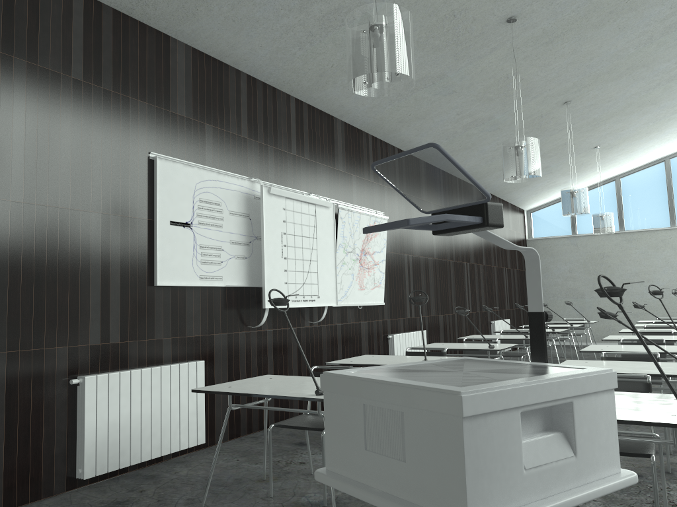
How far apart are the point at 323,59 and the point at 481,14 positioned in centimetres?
158

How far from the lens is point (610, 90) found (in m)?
8.33

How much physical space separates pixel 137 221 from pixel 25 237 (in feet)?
2.76

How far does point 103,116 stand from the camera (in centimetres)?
404

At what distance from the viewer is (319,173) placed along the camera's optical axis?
6368 millimetres

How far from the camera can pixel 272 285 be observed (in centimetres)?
512

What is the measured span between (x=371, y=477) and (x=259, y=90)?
4.76 meters

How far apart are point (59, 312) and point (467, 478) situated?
10.4 feet

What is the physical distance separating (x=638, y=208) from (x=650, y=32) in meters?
7.13

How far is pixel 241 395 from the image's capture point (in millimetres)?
3087

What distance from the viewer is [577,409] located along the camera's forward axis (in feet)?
4.55

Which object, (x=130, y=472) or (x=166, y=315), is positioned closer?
(x=130, y=472)

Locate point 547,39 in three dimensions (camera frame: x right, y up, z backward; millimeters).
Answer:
(2291, 2349, -6439)

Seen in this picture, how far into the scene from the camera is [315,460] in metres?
4.20

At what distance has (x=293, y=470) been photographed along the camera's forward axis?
13.0 ft

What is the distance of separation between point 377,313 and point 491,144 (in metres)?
3.64

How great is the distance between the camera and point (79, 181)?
3828 mm

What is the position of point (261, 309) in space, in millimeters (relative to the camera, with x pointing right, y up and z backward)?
(-698, -513, -5317)

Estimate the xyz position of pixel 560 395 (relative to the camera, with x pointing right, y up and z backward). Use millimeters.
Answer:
(508, -326, -1343)

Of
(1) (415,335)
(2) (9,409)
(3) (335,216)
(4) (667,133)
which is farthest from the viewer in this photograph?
(4) (667,133)

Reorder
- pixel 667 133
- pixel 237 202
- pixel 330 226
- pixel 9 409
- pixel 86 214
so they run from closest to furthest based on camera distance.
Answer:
pixel 9 409 < pixel 86 214 < pixel 237 202 < pixel 330 226 < pixel 667 133

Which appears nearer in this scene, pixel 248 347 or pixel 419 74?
pixel 248 347

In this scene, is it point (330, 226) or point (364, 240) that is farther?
point (364, 240)
